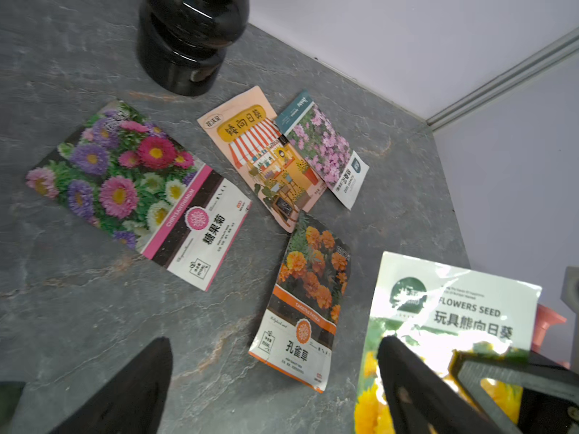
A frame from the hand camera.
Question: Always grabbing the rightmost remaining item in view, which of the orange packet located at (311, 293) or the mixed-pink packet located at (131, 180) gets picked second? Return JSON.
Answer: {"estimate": "the mixed-pink packet"}

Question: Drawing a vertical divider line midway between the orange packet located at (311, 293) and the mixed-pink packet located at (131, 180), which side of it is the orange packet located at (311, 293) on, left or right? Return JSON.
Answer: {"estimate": "right"}

